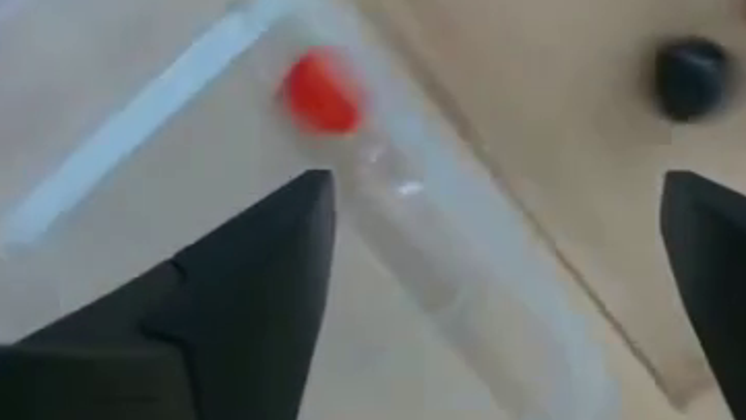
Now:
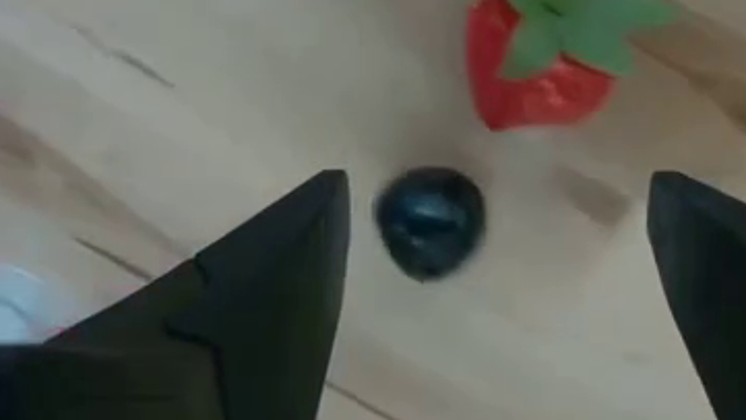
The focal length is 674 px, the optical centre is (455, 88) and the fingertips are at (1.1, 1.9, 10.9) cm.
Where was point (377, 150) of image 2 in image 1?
[653, 16]
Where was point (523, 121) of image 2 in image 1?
out of view
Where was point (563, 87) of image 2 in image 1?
out of view
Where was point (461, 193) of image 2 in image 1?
[726, 66]
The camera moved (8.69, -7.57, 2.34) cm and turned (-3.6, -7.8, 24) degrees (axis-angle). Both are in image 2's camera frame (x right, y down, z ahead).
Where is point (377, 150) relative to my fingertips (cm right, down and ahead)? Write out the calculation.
Same point in image 1: (653, 16)
Lens distortion: small
Corrected for the turn = (653, 16) rotated by (3.6, 7.8, -24) degrees = (699, -129)
Shift in x = 699 - 377 = 322 px
Pixels from centre = 699 - 455 = 244 px
Depth = (focal length × move right - pixels from centre × move ahead) / shift = (674 × 8.69 - 244 × 2.34) / 322 = (5857.06 - 570.96) / 322 = 5286.1 / 322 = 16.4 cm
Right of the camera = (x - centre x) × depth / focal length = (377 - 455) × 16.4 / 674 = -1.9 cm
Down from the camera = (y - centre y) × depth / focal length = (150 - 88) × 16.4 / 674 = 1.5 cm
From the fingertips = (right, down, depth) - fingertips = (-1.9, 1.5, 16.4) - (1.1, 1.9, 10.9) = (-3.0, -0.4, 5.5) cm
Is that point where the fingertips would close? no
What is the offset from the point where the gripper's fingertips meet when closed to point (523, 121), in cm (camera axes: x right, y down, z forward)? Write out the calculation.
Same point in image 1: out of view, so can't triangulate
Depth by eye ≈ 13.3 cm
Right of the camera = (x - centre x) × depth / focal length = (523 - 455) × 13.3 / 674 = 1.3 cm
Down from the camera = (y - centre y) × depth / focal length = (121 - 88) × 13.3 / 674 = 0.7 cm
From the fingertips = (right, down, depth) - fingertips = (1.3, 0.7, 13.3) - (1.1, 1.9, 10.9) = (0.2, -1.2, 2.4) cm
Is that point where the fingertips would close? no
